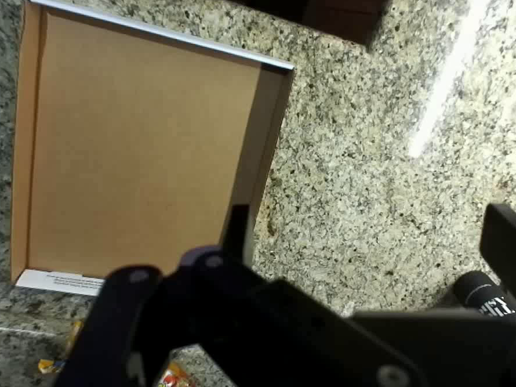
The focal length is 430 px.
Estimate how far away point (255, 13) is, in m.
0.56
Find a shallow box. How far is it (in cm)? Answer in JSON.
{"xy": [144, 143], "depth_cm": 60.2}
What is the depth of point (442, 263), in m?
0.77
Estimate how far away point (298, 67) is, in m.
0.59
